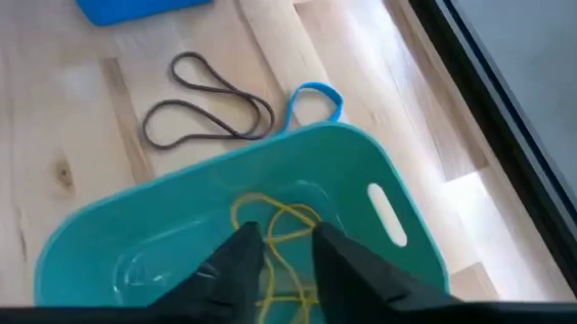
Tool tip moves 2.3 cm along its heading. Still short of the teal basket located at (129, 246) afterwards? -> yes
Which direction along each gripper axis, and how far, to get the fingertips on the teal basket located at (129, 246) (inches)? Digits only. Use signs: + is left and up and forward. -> 3.2, -1.5, 2.3
